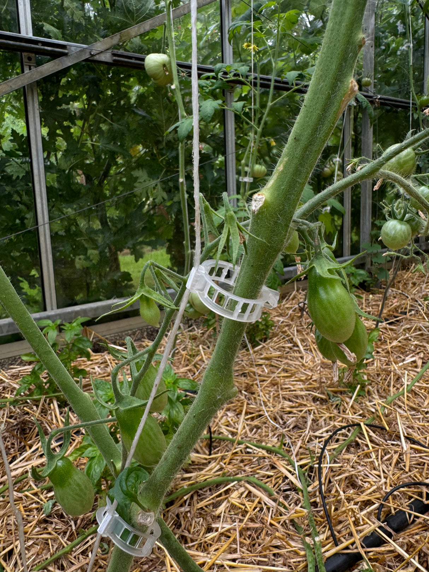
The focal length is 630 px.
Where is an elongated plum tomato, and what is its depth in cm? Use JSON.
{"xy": [330, 307], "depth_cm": 29.2}
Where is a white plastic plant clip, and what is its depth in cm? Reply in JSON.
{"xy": [228, 305], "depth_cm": 29.6}
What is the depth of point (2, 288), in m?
0.338
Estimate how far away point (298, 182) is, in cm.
26.6
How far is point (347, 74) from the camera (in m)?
0.250
